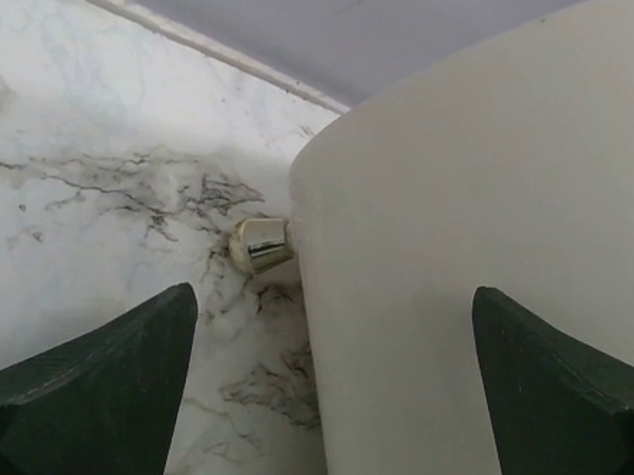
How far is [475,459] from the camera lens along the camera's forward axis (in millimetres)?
156

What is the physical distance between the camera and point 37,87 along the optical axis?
0.701 feet

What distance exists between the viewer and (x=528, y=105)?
15.3 cm

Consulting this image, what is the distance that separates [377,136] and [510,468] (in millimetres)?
108

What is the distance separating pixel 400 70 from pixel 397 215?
21.5 cm

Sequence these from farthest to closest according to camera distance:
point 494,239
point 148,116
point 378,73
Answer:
point 378,73, point 148,116, point 494,239

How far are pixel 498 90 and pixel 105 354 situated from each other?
124 mm

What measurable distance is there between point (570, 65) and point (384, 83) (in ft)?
0.777

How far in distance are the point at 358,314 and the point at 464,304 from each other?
38 mm

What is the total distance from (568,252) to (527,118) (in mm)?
39

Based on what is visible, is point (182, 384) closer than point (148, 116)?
Yes

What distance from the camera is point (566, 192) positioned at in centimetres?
14.6

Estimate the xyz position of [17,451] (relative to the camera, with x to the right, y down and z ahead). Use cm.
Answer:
(-3.8, 2.8, 7.5)

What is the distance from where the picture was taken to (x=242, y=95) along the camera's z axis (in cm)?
30.2

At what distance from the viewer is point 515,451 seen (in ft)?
0.365

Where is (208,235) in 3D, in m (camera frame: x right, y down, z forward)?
(-0.049, -0.001, 0.260)

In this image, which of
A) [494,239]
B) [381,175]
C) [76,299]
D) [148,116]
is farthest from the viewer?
[148,116]

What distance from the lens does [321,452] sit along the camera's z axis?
11.07 inches

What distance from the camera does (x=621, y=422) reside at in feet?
0.215

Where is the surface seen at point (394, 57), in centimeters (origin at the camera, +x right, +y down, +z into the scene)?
(4.9, -11.2, 34.6)

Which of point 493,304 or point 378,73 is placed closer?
point 493,304

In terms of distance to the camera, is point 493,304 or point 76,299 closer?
point 493,304

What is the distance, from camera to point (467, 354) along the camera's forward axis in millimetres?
159
